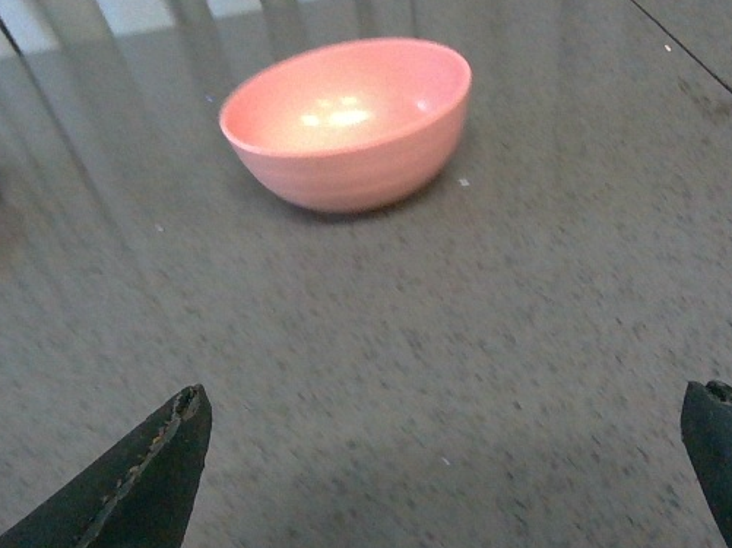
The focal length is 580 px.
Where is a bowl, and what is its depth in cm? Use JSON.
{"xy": [348, 124], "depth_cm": 37.3}
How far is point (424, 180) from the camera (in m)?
0.30
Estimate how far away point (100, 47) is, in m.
0.67
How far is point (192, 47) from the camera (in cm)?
60.7
